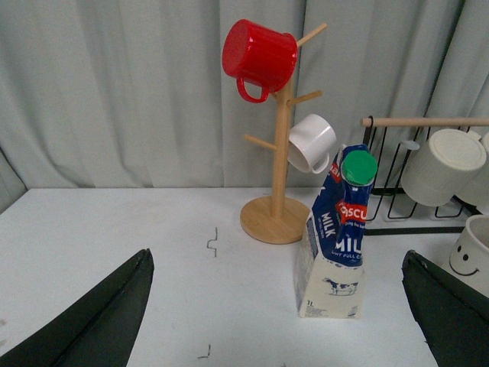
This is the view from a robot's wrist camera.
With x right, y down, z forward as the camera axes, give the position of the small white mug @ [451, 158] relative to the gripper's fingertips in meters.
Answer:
[0.268, -0.061, 0.303]
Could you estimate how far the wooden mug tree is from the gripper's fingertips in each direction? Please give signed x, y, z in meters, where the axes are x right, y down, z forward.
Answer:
[0.040, 0.032, 0.410]
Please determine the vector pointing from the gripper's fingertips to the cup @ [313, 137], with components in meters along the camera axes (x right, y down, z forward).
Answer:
[0.093, -0.096, 0.348]
